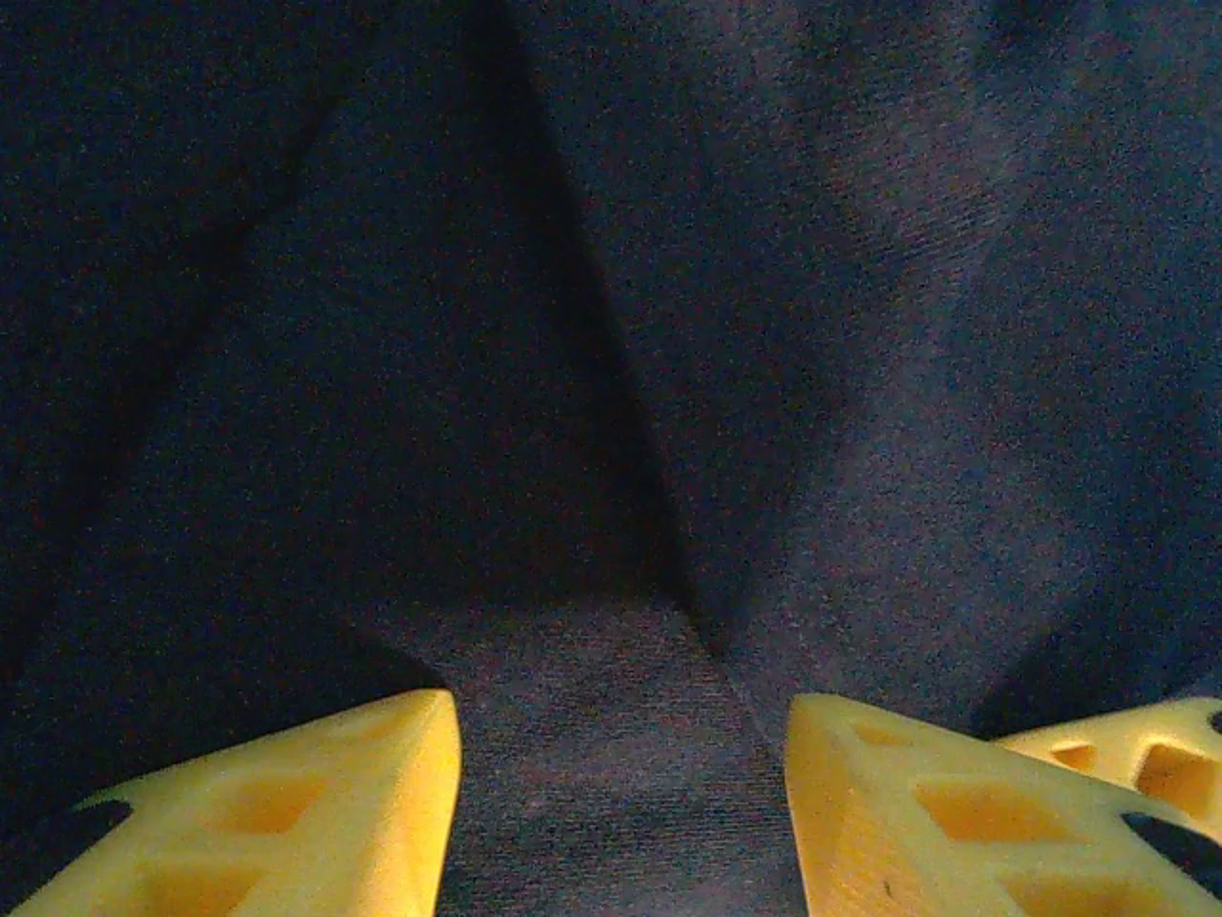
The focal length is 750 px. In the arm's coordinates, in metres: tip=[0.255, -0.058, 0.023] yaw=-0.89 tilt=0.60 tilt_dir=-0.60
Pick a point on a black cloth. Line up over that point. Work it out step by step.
Black cloth: pixel (631, 371)
Spot straight below the gripper: (592, 701)
Offset right in the image ≈ 0.007 m
Offset up in the image ≈ 0.043 m
Image right, in the arm's axes = (cos(yaw), sin(yaw)) = (cos(-0.89), sin(-0.89)) = (0.629, -0.777)
Image up, in the arm's axes = (-sin(yaw), cos(yaw)) = (0.777, 0.629)
Move = offset right · image right + offset up · image up = 0.007 · (0.629, -0.777) + 0.043 · (0.777, 0.629) = (0.038, 0.022) m
Goal = tip + move = (0.255, -0.058) + (0.038, 0.022) = (0.293, -0.036) m
Length of the move = √(0.038² + 0.022²) = 0.044 m
Lined up before moving (within 0.02 m)? 0.044 ≥ 0.02, so no
